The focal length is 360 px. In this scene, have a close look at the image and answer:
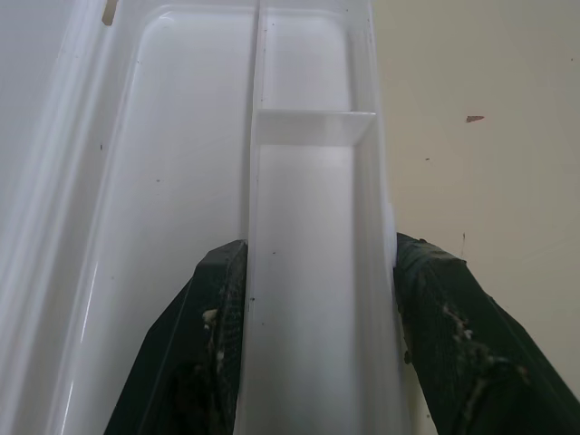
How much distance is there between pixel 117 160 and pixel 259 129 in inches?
1.83

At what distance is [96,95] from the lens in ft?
0.38

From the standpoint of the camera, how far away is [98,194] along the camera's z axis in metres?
0.11

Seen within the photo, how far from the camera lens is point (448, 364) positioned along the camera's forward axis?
0.07m

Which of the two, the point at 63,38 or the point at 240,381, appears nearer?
the point at 240,381

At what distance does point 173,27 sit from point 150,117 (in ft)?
0.13

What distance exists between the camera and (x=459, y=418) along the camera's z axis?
6.4 cm

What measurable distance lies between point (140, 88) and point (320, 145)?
0.07 metres

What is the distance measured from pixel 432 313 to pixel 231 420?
0.153 feet

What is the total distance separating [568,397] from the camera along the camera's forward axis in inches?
2.29

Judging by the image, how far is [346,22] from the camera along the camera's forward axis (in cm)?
13.0

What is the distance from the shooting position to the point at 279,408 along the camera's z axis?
89 millimetres

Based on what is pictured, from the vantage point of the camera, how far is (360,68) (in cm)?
12.7

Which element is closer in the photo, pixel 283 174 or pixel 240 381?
pixel 240 381

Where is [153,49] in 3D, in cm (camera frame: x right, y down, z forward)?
(-5.0, -6.3, 13.0)

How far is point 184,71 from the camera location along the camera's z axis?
12.9cm

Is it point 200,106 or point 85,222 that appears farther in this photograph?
point 200,106

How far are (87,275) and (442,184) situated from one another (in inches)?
4.13

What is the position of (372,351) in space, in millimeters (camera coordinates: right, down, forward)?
(22, 35, 95)

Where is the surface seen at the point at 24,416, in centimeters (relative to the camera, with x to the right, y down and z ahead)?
(-6.2, 4.6, 8.3)

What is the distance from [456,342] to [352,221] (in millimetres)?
52
